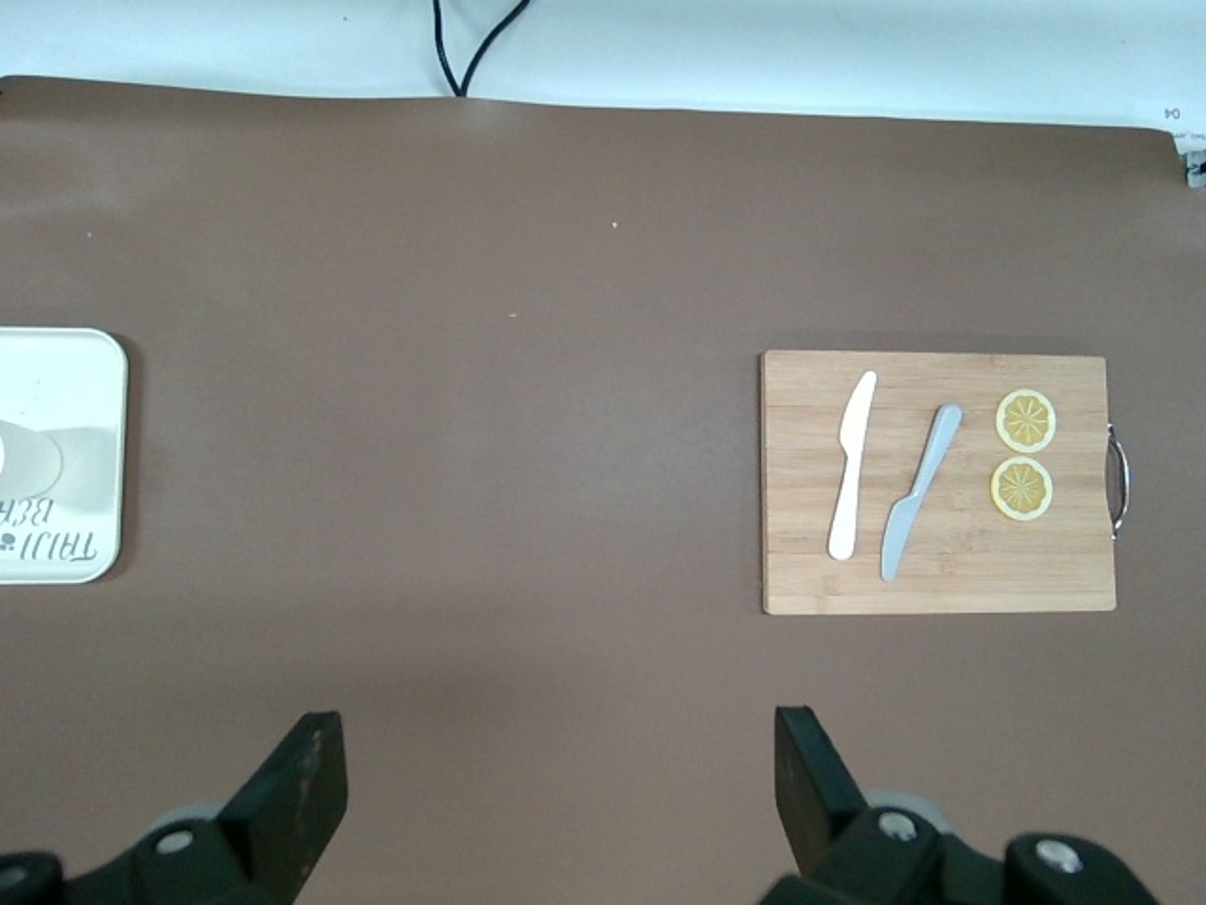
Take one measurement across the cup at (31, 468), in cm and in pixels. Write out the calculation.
Physical size ≈ 5.7 cm
Edges: (31, 430), (31, 496)
Apparent size = 496 - 430 = 66 px
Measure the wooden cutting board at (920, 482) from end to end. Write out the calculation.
Physical size ≈ 32.6 cm
Edges: (764, 482), (1105, 482)
Apparent size = 1105 - 764 = 341 px
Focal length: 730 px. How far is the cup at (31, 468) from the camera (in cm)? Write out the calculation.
Depth = focal length × physical size / apparent size = 730 × 5.7 / 66 = 63.0 cm
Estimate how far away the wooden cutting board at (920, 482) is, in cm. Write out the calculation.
Depth = focal length × physical size / apparent size = 730 × 32.6 / 341 = 69.8 cm
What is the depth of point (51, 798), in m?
0.609
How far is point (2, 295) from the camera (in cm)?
63.6
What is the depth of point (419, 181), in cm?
66.8
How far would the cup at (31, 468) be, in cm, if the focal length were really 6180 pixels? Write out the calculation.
Depth = focal length × physical size / apparent size = 6180 × 5.7 / 66 = 533.7 cm
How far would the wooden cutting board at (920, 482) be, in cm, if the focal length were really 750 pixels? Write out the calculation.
Depth = focal length × physical size / apparent size = 750 × 32.6 / 341 = 71.7 cm
